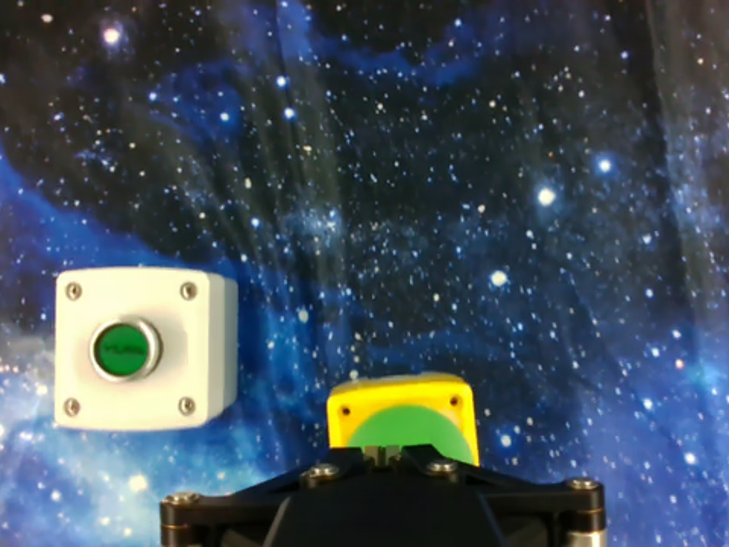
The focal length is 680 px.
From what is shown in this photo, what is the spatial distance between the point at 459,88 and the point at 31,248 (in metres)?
0.261

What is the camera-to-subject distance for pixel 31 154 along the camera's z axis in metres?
0.400

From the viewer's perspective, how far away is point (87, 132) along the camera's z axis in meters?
0.400

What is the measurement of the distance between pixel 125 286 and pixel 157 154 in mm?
106

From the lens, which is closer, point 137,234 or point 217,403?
point 217,403

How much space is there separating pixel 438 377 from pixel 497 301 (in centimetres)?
6.6

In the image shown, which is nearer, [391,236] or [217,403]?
[217,403]

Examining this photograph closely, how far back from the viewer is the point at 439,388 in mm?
325

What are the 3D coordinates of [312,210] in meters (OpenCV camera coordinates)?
(-0.030, -0.036, 0.395)

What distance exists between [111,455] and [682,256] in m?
0.344

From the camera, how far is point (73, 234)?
15.64 inches

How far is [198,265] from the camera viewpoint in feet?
1.298

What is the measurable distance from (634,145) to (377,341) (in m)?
0.187

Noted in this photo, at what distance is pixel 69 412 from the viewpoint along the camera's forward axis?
1.062ft

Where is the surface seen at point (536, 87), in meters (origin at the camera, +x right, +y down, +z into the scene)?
(0.100, -0.108, 0.399)

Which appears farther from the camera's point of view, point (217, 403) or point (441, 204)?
point (441, 204)

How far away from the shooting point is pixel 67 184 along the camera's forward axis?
39.9 cm

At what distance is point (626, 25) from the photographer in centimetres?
40.0

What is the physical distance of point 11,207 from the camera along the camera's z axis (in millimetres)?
399

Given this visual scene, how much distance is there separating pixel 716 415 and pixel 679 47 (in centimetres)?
21.4

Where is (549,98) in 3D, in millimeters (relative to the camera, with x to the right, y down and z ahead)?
(107, -102, 398)
